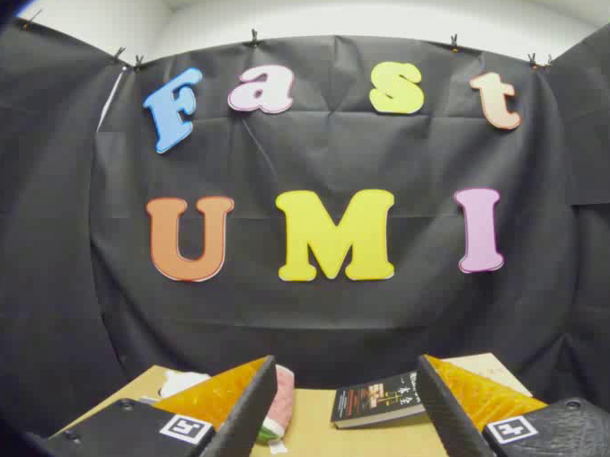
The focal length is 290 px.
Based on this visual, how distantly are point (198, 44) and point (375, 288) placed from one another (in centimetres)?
142.0

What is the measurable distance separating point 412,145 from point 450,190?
209mm

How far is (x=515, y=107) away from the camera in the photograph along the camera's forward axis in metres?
0.794

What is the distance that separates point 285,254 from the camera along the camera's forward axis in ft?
2.853

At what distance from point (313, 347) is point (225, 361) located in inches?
12.54

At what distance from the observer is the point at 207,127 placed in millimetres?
940

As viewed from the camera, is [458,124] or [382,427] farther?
[458,124]

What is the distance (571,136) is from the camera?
0.681 metres

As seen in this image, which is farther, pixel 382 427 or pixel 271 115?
pixel 271 115

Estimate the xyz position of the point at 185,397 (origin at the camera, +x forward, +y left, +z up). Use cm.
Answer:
(9.8, 5.7, -8.3)

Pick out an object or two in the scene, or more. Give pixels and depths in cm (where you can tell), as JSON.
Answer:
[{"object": "wooden table", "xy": [305, 449]}, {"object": "book", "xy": [376, 398], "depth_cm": 55.3}]

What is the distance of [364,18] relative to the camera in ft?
3.046

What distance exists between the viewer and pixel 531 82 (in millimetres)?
766

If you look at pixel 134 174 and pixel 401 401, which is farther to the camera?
pixel 134 174

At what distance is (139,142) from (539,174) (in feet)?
4.992

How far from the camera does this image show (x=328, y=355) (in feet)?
2.704

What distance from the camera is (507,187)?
772 mm

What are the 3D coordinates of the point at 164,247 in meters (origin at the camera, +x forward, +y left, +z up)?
(0.922, 0.493, -0.072)
